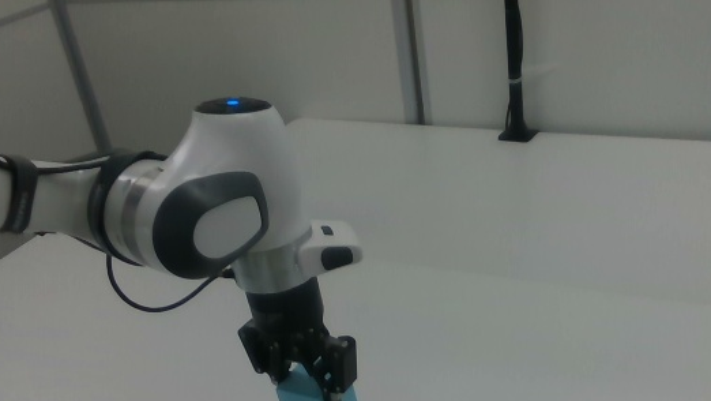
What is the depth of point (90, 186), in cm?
73.4
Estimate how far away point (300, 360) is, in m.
0.869
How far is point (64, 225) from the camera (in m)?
0.731
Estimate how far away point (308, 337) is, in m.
0.852
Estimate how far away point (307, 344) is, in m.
0.859
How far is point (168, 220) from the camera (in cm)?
67.8
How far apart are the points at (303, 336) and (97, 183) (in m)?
0.251
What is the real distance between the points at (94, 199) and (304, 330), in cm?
24.1
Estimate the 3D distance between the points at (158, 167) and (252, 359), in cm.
27.4
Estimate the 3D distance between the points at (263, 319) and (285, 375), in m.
0.117
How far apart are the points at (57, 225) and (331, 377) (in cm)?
31.8
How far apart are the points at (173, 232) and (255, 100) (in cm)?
15.2
